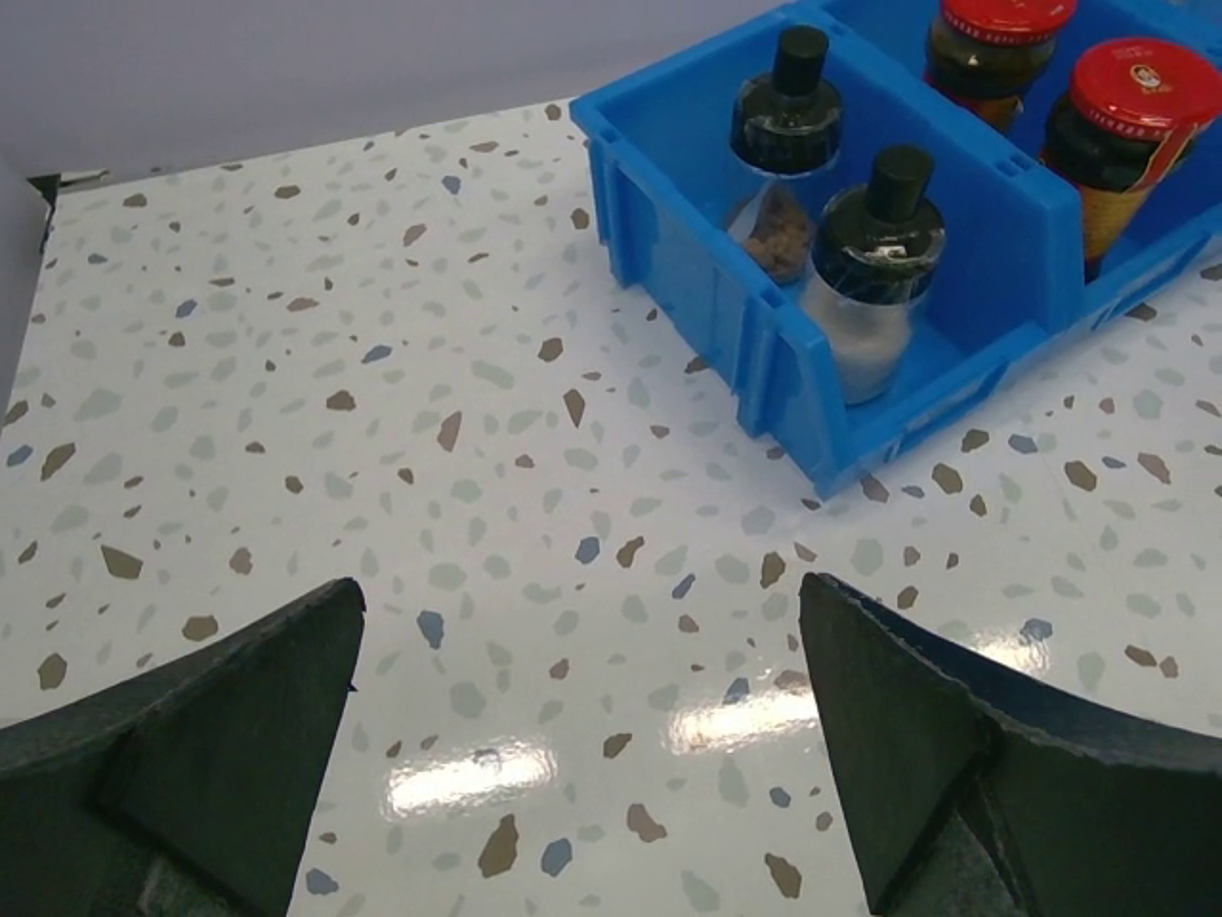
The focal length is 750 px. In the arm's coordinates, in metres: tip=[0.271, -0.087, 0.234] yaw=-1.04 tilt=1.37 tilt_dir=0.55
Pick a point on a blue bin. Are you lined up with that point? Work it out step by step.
Blue bin: at (1012, 297)
Spot straight below the gripper: (637, 762)
Error right in the picture ≈ 0.202 m
Error up in the picture ≈ 0.213 m
Picture right, in the arm's axes = (cos(yaw), sin(yaw)) = (cos(-1.04), sin(-1.04)) = (0.506, -0.862)
Picture up, in the arm's axes = (-sin(yaw), cos(yaw)) = (0.862, 0.506)
Move = error right × picture right + error up × picture up = 0.202 × (0.506, -0.862) + 0.213 × (0.862, 0.506) = (0.286, -0.066) m
New position = tip + move = (0.271, -0.087) + (0.286, -0.066) = (0.557, -0.153) m
Length of the move = √(0.286² + (-0.066)²) = 0.294 m
Lined up (within 0.02 m)? 0.294 ≥ 0.02, so no
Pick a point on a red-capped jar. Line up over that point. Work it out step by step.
Red-capped jar: at (1142, 96)
Spot straight below the gripper: (637, 762)
Error right in the picture ≈ 0.242 m
Error up in the picture ≈ 0.260 m
Picture right, in the arm's axes = (cos(yaw), sin(yaw)) = (cos(-1.04), sin(-1.04)) = (0.506, -0.862)
Picture up, in the arm's axes = (-sin(yaw), cos(yaw)) = (0.862, 0.506)
Move = error right × picture right + error up × picture up = 0.242 × (0.506, -0.862) + 0.260 × (0.862, 0.506) = (0.347, -0.077) m
New position = tip + move = (0.271, -0.087) + (0.347, -0.077) = (0.618, -0.164) m
Length of the move = √(0.347² + (-0.077)²) = 0.355 m
Lined up already (within 0.02 m)? 0.355 ≥ 0.02, so no
